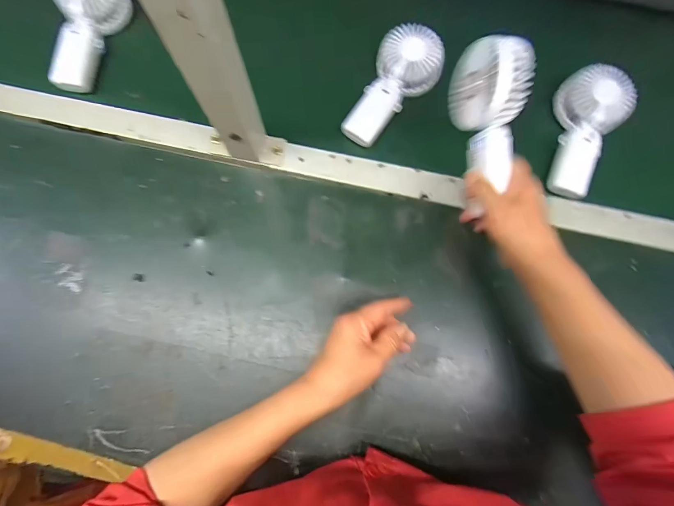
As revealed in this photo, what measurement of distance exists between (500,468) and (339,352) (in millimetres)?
229

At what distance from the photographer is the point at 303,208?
426mm

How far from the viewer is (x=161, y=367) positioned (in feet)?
1.273

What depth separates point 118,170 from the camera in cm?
43.6

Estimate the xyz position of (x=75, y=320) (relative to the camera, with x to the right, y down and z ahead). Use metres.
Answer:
(-0.314, 0.081, 0.391)

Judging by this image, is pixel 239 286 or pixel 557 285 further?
pixel 239 286

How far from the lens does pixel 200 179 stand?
43.8 cm

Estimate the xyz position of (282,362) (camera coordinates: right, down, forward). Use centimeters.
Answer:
(-6.5, 13.0, 38.9)

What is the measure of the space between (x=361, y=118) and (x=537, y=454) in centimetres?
45.6

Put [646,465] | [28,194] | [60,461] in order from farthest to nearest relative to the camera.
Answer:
[28,194], [60,461], [646,465]

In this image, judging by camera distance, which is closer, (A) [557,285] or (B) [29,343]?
(A) [557,285]

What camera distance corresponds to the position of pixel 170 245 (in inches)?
16.27

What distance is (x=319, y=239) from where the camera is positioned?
0.417 meters

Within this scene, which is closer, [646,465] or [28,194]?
[646,465]

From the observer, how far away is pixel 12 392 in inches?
14.93

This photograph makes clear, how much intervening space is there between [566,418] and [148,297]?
19.98 inches

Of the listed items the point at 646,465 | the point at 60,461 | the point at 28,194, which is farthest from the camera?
the point at 28,194

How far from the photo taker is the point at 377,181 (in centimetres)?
44.0

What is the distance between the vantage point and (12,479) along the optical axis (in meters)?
0.570

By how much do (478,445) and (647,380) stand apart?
0.594 feet

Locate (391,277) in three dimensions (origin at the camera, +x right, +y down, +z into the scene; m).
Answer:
(0.069, 0.031, 0.412)

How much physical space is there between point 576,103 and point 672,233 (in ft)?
0.690

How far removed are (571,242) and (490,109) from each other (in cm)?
24.6
